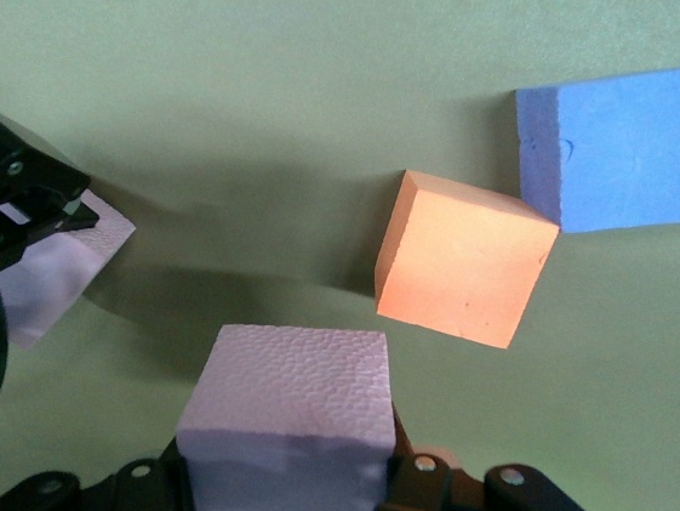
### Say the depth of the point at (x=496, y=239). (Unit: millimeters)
193 mm

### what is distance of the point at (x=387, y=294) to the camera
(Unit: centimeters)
20.4 cm

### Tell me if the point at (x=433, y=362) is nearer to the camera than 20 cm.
No

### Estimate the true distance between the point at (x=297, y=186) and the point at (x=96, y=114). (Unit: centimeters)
11.5 cm

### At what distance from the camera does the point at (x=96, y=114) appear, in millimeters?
246 mm

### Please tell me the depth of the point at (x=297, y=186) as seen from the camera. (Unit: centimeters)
25.3 cm

